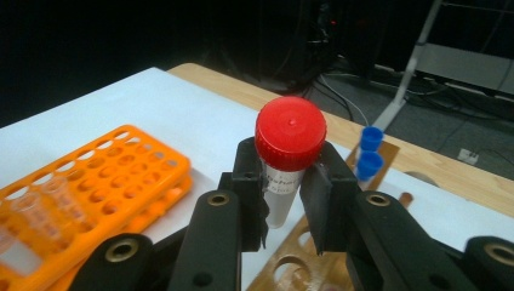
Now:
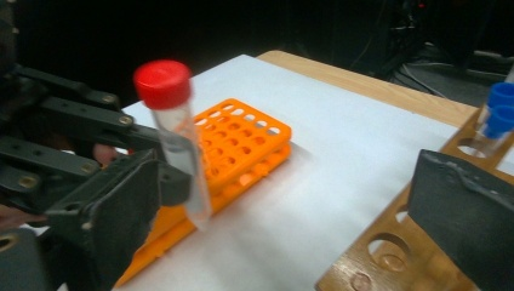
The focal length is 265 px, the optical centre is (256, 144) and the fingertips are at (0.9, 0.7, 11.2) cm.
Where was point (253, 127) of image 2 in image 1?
[149, 160]
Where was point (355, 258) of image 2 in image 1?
out of view
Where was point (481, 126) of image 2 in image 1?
[355, 166]
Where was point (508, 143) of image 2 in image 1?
[374, 186]
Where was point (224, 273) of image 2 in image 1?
out of view
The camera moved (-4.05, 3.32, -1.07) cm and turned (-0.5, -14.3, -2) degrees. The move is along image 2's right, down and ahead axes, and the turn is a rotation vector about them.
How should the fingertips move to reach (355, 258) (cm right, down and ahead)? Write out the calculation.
Match in image 1: out of view, so can't triangulate
Depth by eye ≈ 14.9 cm
Right of the camera = (x - centre x) · depth / focal length = (355 - 256) · 14.9 / 265 = 5.6 cm
Down from the camera = (y - centre y) · depth / focal length = (258 - 144) · 14.9 / 265 = 6.4 cm
From the fingertips = (right, down, depth) - fingertips = (5.6, 6.4, 14.9) - (0.9, 0.7, 11.2) = (4.7, 5.7, 3.7) cm
Would closing now pinch that exact spot? no
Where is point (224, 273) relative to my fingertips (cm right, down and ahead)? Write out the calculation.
Match in image 1: out of view, so can't triangulate
Depth by eye ≈ 23.9 cm
Right of the camera = (x - centre x) · depth / focal length = (224 - 256) · 23.9 / 265 = -2.9 cm
Down from the camera = (y - centre y) · depth / focal length = (273 - 144) · 23.9 / 265 = 11.6 cm
From the fingertips = (right, down, depth) - fingertips = (-2.9, 11.6, 23.9) - (0.9, 0.7, 11.2) = (-3.8, 10.9, 12.7) cm
Would closing now pinch that exact spot? no
